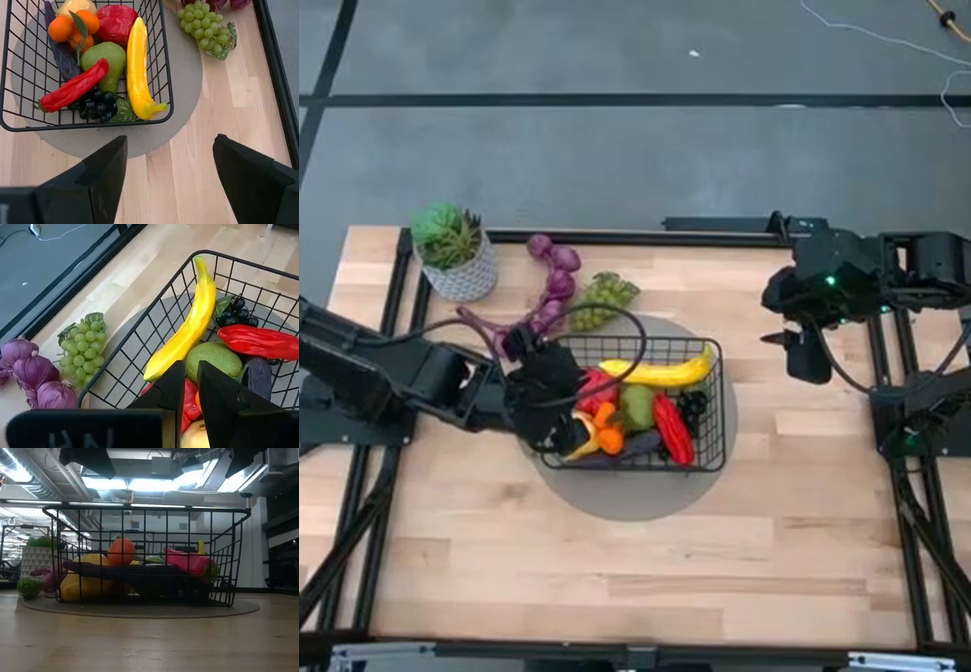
> Can you tell me the distance from the gripper's fingers to the pear near x=214, y=358? Answer in centimeters.
16.3
> The gripper tips — how far from the long red pepper near x=261, y=341? Answer in centimeters.
19.7
> Give the distance from the end effector fingertips to the banana near x=186, y=325. Answer in centimeters.
19.7
